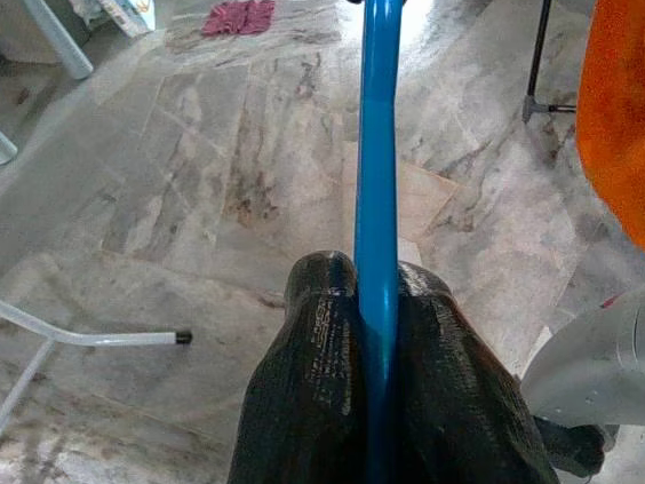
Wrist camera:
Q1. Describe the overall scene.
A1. The camera looks down past two dark gripper fingers with a long, shiny bar between them. Below is a patterned stone floor in greys and browns. Around the edges are metal tubes, a thin pole and a few partly visible household things.

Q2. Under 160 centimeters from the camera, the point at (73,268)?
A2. yes

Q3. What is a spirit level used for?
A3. It is used to check whether a surface is level or upright.

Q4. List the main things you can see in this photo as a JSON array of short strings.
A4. ["black gripper fingers", "long blue bar", "stone floor", "crumpled cloth", "white metal tubes", "thin black pole", "orange item", "rounded pale grey object"]

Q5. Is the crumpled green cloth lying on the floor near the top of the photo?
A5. There's a cloth there, but it's pinkish red.

